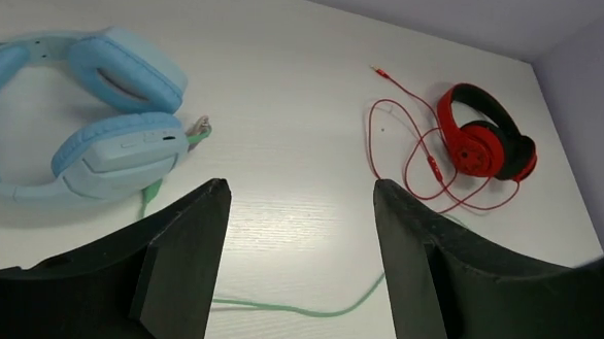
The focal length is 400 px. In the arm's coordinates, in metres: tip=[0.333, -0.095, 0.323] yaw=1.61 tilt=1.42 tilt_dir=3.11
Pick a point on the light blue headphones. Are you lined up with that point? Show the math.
Light blue headphones: at (118, 131)
Where the gripper would land, going straight down: (168, 299)
Offset right in the image ≈ -0.077 m
Offset up in the image ≈ 0.118 m
Image right, in the arm's axes = (cos(yaw), sin(yaw)) = (cos(1.61), sin(1.61)) = (-0.039, 0.999)
Image up, in the arm's axes = (-sin(yaw), cos(yaw)) = (-0.999, -0.039)
Move = offset right × image right + offset up × image up = -0.077 × (-0.039, 0.999) + 0.118 × (-0.999, -0.039) = (-0.115, -0.082) m
Goal = tip + move = (0.333, -0.095) + (-0.115, -0.082) = (0.218, -0.177) m
Distance to move = √((-0.115)² + (-0.082)²) = 0.141 m
Lined up (within 0.02 m)? 0.141 ≥ 0.02, so no
